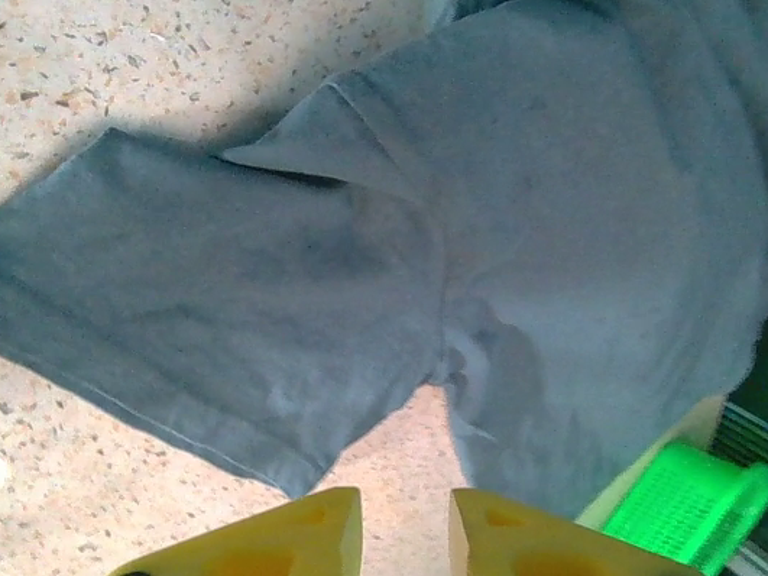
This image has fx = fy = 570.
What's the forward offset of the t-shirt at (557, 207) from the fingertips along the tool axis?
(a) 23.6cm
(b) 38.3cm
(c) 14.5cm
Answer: (a)
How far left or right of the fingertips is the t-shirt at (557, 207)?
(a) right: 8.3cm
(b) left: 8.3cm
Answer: (a)
